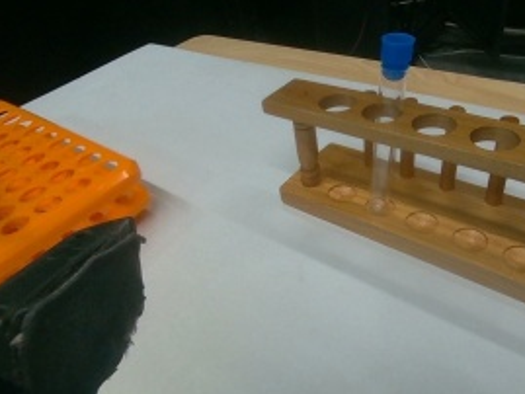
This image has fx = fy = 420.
A puck slides from the blue cap located at x=397, y=39 horizontally toward the left border of the image. Will it go over the image's central vertical line? Format: JSON -> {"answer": "yes"}
To find the wooden rack located at x=492, y=235 in a copy of this photo rotated 180 degrees, should you look on the left or right? Format: JSON -> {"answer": "left"}
